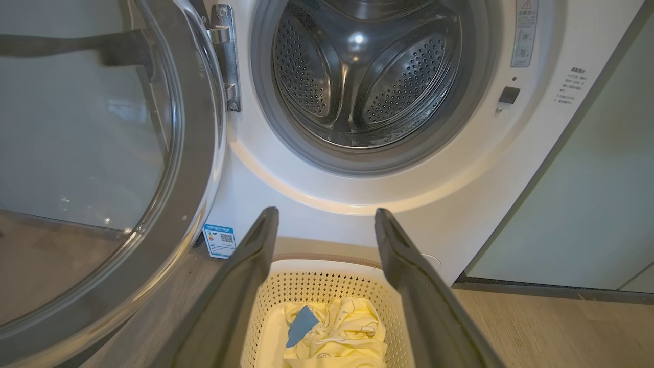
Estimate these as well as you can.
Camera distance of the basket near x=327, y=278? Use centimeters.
51.9

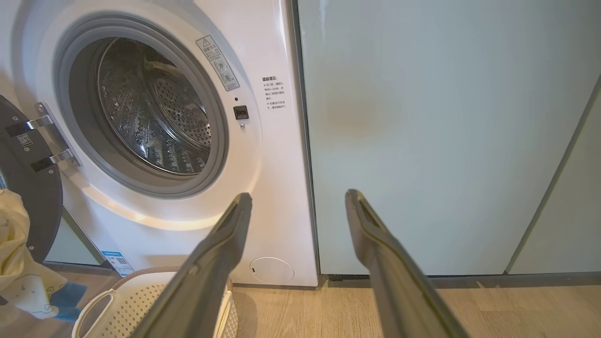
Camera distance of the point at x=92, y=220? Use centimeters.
54.6

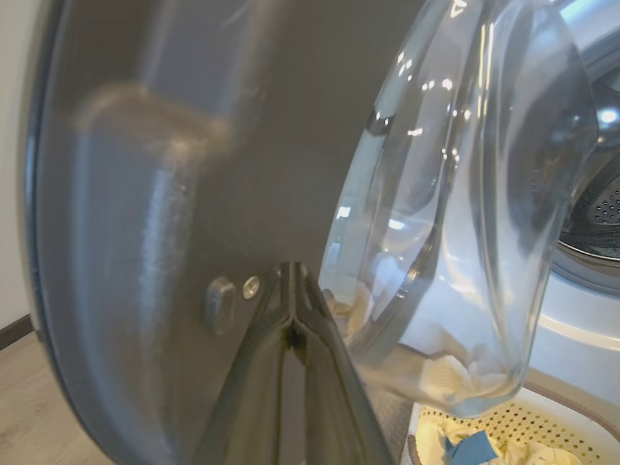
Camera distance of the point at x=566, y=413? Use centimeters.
47.5

